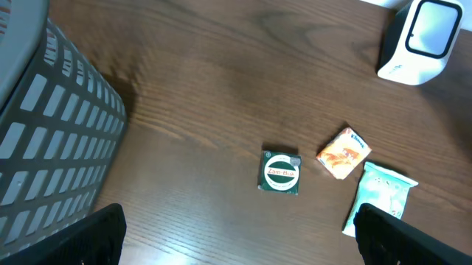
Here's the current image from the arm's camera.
| forward reach from the gripper tips to the grey basket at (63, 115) | 12.1 cm |
| the orange packet at (346, 151) distance (gripper tips) | 34.9 cm |
| range to the pale green packet at (384, 185) from gripper tips | 38.5 cm |
| lateral correction for the grey basket | left: 15.1 cm |
